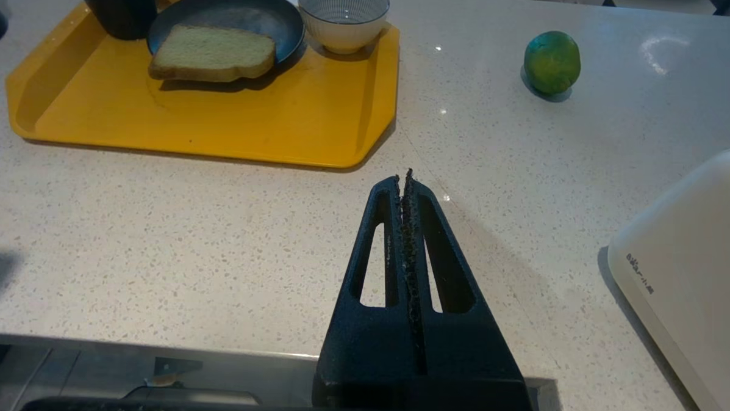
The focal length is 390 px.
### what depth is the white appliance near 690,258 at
The white appliance near 690,258 sits about 0.269 m away.

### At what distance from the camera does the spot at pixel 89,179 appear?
Maybe 0.392 m.

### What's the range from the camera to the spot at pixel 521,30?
Around 0.590 m.

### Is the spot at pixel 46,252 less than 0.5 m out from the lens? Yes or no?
Yes.

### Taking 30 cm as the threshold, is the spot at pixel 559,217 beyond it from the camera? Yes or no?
Yes.

